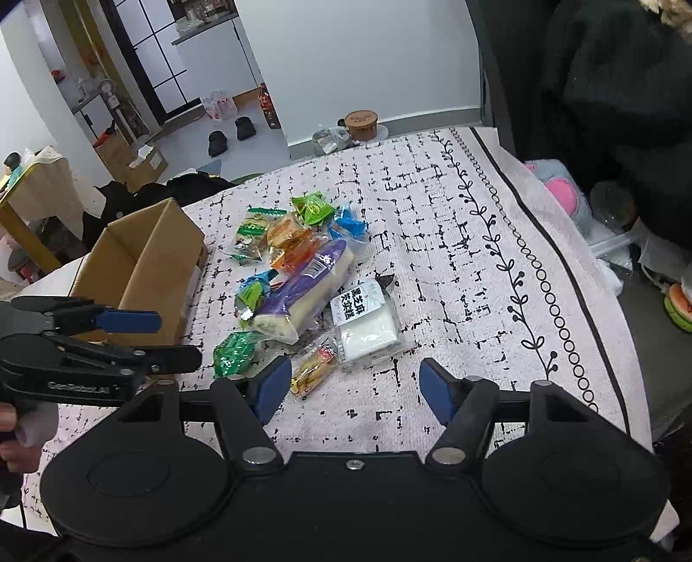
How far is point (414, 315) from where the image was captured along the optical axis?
26.7 cm

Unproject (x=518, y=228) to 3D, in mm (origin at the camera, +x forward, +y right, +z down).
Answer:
(300, 168, -58)

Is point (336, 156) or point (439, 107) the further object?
point (439, 107)

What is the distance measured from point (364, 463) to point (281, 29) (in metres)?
1.39

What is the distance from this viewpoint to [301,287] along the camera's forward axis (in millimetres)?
276

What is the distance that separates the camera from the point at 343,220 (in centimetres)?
33.4

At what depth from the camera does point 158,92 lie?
232.0 cm

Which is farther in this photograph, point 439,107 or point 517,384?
point 439,107

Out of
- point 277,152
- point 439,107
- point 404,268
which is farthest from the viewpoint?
point 277,152

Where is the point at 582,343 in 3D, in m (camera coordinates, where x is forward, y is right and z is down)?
(0.218, 0.190, 0.049)

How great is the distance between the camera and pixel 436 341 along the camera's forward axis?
247mm

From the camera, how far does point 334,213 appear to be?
1.224ft

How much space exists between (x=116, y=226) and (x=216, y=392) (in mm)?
440

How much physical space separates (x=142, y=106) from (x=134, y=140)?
38.4 cm

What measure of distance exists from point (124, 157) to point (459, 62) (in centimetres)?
200.7

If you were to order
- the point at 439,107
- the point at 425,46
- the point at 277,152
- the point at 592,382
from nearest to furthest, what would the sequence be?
the point at 592,382 < the point at 425,46 < the point at 439,107 < the point at 277,152

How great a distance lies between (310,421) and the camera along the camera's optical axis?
0.24m

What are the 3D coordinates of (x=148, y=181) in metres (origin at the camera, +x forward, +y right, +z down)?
(1.660, -1.308, -0.652)

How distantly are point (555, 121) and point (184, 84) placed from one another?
3.26 metres

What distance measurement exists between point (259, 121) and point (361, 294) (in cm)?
194.8

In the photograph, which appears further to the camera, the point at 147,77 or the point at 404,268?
the point at 147,77

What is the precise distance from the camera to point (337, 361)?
272 mm

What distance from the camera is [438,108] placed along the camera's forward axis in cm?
129.6
